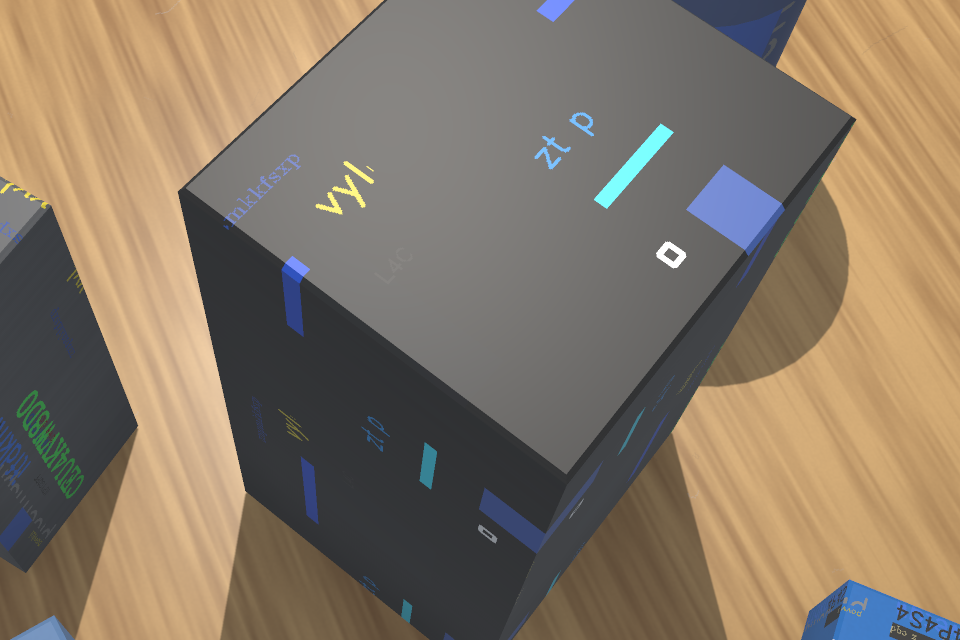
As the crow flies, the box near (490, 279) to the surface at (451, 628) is 10.6 cm.
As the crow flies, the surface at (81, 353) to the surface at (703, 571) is 13.9 cm.
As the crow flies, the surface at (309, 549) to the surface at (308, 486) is 4.0 cm.
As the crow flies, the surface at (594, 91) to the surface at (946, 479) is 16.2 cm.
